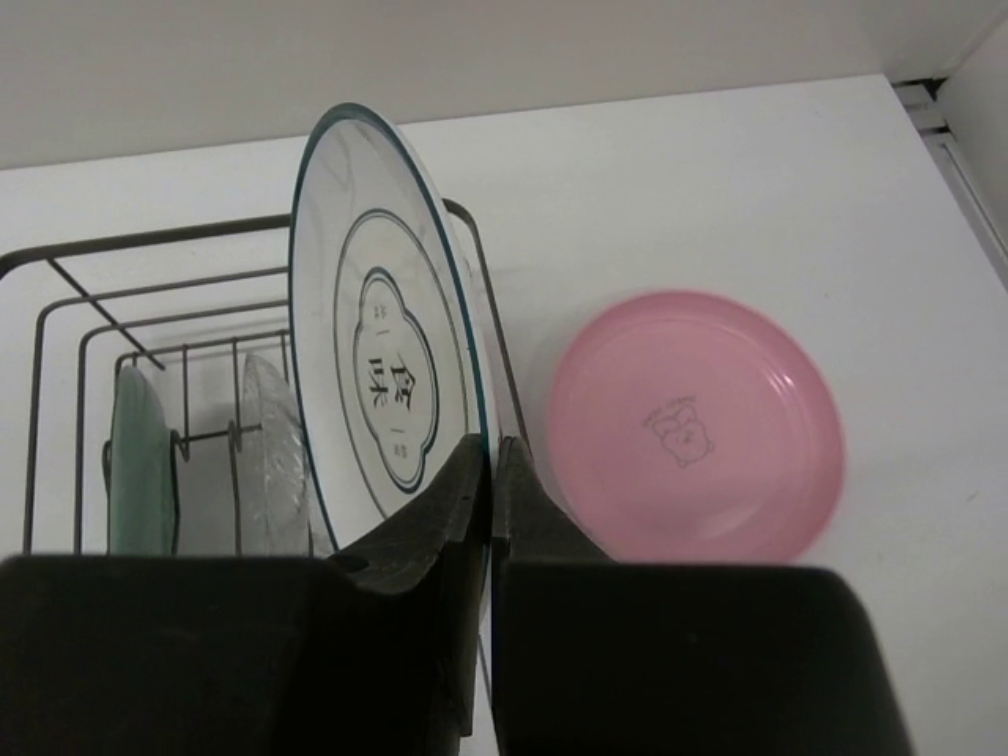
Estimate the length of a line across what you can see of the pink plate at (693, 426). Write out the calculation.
Physical span ≈ 19.6 cm
Edge pixels: (548, 426), (840, 426)
Span in pixels = 840 − 548 = 292 px
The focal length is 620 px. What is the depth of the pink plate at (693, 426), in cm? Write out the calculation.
Depth = focal length × physical span / span in pixels = 620 × 19.6 / 292 = 41.6 cm
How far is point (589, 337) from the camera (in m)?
0.423
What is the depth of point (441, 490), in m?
0.105
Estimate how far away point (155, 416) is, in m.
0.291
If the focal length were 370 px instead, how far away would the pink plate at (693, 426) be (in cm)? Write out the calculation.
Depth = focal length × physical span / span in pixels = 370 × 19.6 / 292 = 24.8 cm
